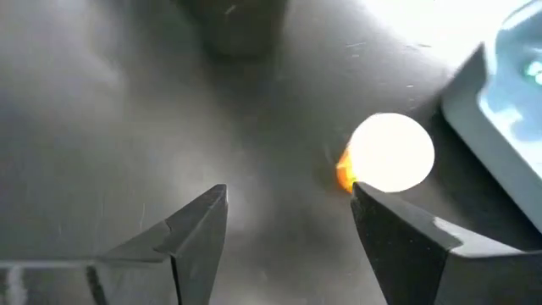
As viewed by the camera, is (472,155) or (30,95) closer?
(472,155)

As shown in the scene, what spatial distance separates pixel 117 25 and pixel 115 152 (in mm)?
134

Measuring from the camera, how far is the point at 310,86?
24.4 centimetres

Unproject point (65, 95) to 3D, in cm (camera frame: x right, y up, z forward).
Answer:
(-18.9, 5.2, 25.5)

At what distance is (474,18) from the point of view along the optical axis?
255mm

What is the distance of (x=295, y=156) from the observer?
0.745 feet

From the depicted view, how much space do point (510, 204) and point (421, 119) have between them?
9.0 cm

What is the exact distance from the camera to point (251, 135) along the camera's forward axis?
23.4cm

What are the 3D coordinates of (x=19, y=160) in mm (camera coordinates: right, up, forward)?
(-217, -8, 239)

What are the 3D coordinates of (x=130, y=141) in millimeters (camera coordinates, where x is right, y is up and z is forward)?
(-119, 9, 238)

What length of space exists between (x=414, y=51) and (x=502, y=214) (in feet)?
0.495

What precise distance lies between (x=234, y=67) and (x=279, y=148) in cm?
8.8

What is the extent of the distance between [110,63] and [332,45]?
21.0 cm

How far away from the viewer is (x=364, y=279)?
199mm

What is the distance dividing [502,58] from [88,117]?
363 millimetres

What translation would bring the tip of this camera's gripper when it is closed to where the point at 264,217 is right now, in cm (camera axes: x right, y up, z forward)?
(-1.4, -3.2, 10.6)

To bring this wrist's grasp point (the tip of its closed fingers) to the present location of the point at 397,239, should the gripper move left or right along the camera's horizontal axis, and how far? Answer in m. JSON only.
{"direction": "right", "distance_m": 0.025}

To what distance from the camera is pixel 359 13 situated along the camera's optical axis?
0.263 m

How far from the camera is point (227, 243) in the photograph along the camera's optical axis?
0.692 feet

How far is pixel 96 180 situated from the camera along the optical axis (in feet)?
0.755

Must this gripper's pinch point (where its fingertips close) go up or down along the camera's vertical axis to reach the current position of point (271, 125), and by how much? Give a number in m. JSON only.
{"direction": "up", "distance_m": 0.040}

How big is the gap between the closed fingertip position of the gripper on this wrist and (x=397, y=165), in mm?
78

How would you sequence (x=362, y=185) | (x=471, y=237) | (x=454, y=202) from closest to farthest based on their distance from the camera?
(x=471, y=237), (x=362, y=185), (x=454, y=202)

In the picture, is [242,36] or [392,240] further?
[242,36]

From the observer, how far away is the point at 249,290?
0.201 meters

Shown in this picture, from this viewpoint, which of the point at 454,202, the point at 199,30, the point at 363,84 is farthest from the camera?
the point at 199,30
